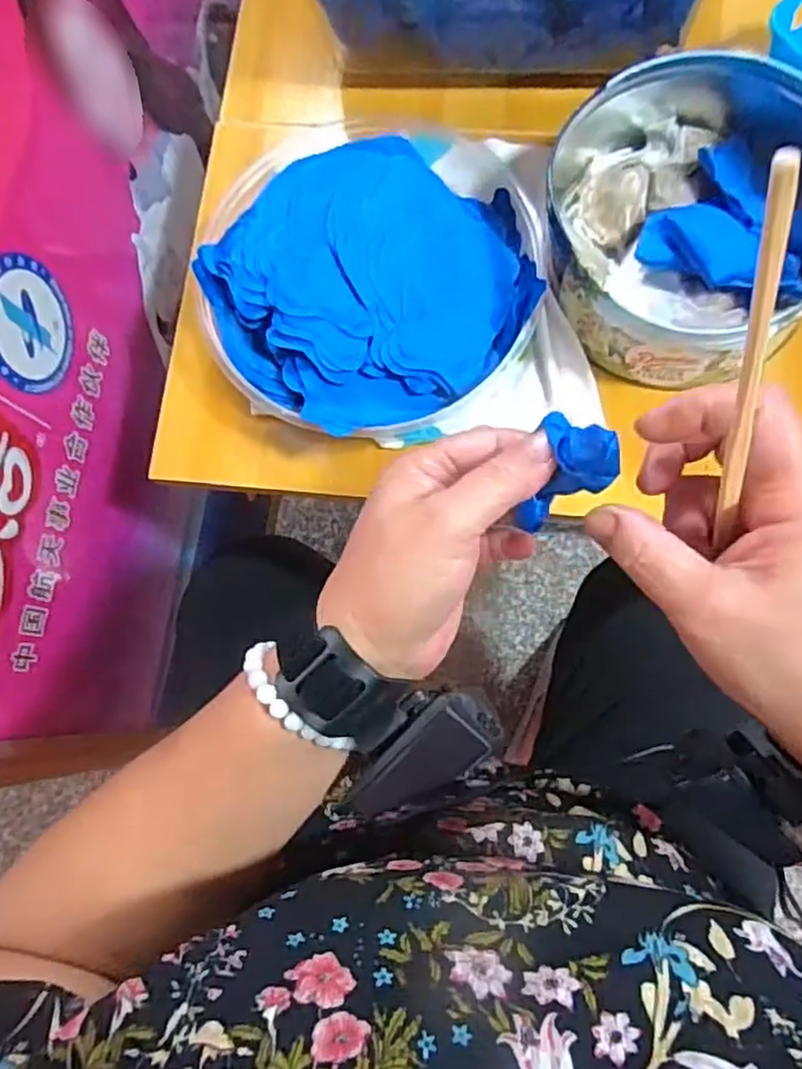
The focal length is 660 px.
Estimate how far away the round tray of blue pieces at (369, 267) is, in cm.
45.5
